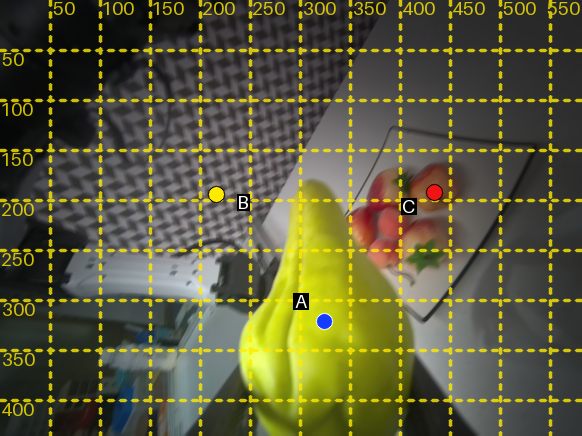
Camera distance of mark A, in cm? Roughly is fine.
7
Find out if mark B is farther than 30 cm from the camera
Yes.
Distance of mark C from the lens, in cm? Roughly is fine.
29
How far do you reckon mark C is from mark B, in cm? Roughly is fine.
54
